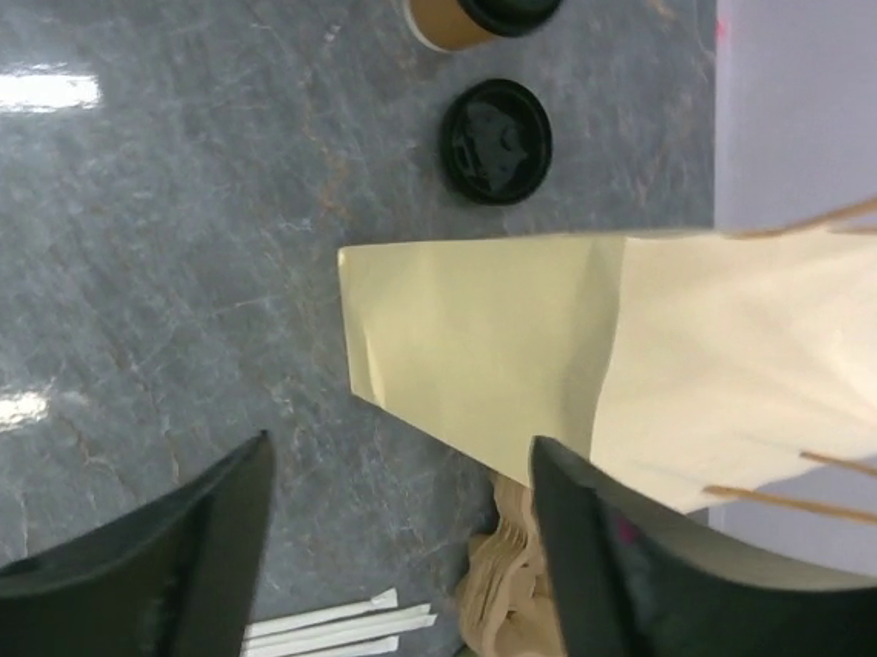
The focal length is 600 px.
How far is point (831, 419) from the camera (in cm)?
27.5
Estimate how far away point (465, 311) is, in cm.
28.6
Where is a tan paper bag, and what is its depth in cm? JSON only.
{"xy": [686, 357], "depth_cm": 22.7}
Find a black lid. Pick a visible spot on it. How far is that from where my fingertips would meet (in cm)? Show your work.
Where the fingertips would meet: at (401, 450), depth ~ 14.9 cm
Black lid: at (496, 134), depth ~ 46.2 cm
Ahead = object depth - fingertip depth = 46.2 - 14.9 = 31.3 cm
Right of the fingertips ~ 6.8 cm
Down from the fingertips ~ -19.9 cm
Distance = sqrt(ahead**2 + right**2 + down**2) = sqrt(31.3**2 + 6.8**2 + (-19.9)**2) = 37.7 cm
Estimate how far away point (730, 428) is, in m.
0.25
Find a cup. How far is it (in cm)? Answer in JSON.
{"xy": [445, 22], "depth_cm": 39.2}
